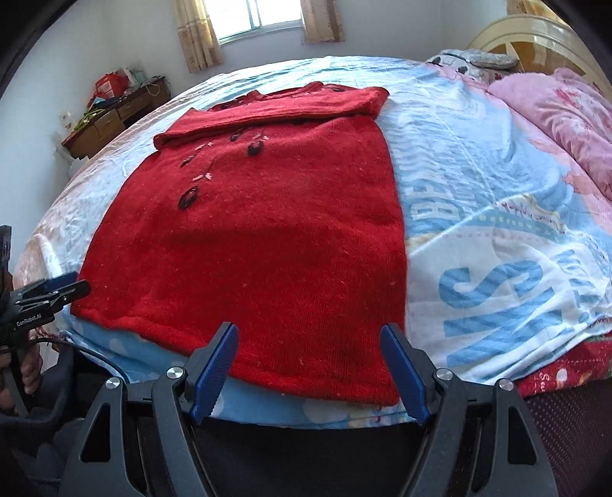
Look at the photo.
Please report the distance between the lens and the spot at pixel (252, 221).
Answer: Around 17.8 cm.
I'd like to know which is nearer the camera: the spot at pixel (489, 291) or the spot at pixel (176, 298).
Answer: The spot at pixel (489, 291) is nearer the lens.
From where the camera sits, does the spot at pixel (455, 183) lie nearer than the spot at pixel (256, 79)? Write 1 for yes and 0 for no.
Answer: 1
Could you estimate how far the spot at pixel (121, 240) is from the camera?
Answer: Roughly 20.0 cm.
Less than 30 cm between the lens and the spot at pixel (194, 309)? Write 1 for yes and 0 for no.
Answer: 1
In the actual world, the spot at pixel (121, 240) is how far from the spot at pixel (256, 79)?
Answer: Best guess: 74.8 cm.
